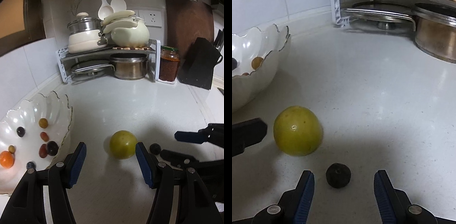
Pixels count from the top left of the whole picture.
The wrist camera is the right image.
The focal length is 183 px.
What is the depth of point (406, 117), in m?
0.209
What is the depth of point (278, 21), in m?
0.417
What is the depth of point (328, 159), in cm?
17.6
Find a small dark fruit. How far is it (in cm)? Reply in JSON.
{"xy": [338, 176], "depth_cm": 15.1}
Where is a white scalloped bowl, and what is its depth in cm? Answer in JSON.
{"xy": [264, 70], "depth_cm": 21.0}
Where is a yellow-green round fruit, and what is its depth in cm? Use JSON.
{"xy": [297, 130], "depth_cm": 15.8}
